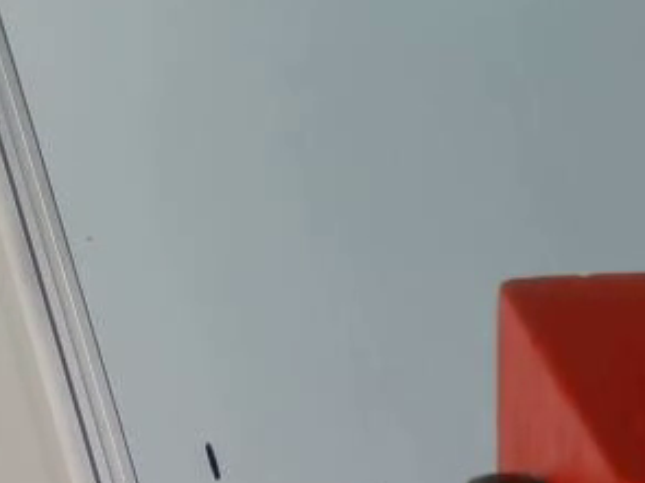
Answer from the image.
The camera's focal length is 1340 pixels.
The depth of pixel (14, 466) minus the depth of pixel (580, 420) comes out to 268 millimeters.
The camera sees pixel (84, 289) at a depth of 394 millimeters.
The photo places pixel (226, 158) at a depth of 409 millimeters.
As the crow flies, pixel (84, 289) to pixel (36, 361) is 25 millimeters.
The camera sees pixel (36, 361) at a depth of 390 millimeters.
Measured from the camera, pixel (42, 25) is 412 millimeters away.
The straight-line distance between pixel (38, 9) and pixel (226, 158) is 74 millimeters.
In camera coordinates, pixel (38, 9) has a depth of 413 millimeters.
